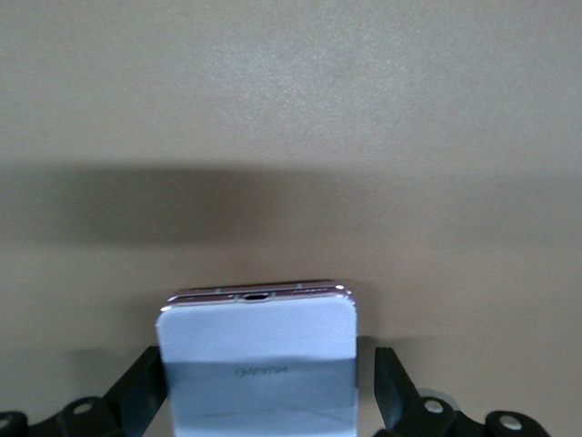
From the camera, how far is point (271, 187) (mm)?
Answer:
133 millimeters.
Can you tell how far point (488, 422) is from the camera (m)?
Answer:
0.096 meters.
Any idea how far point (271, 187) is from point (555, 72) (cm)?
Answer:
11.7 centimeters.
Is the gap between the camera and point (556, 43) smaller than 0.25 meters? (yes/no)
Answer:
Yes.
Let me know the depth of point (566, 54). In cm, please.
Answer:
13.3 centimeters.
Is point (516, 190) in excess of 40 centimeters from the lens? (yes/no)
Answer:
No.
